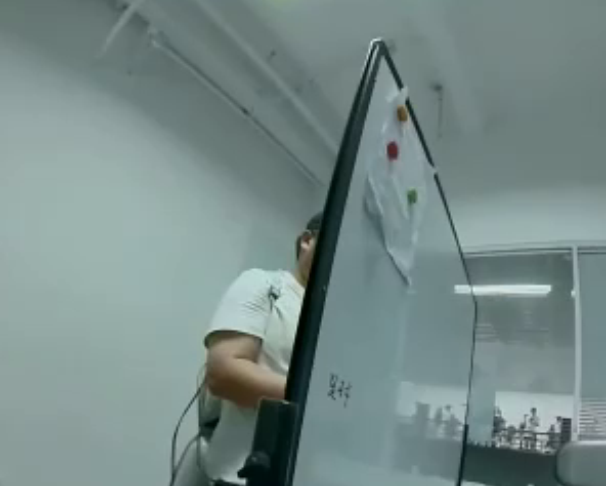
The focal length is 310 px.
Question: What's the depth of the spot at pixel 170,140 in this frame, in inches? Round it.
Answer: About 90 in

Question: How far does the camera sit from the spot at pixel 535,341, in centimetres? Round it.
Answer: About 161 cm

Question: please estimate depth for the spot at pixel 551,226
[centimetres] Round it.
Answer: About 194 cm

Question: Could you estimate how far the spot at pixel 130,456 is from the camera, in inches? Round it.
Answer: About 62 in

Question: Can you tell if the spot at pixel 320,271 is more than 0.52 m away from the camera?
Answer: No

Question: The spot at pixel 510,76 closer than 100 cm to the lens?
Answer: No

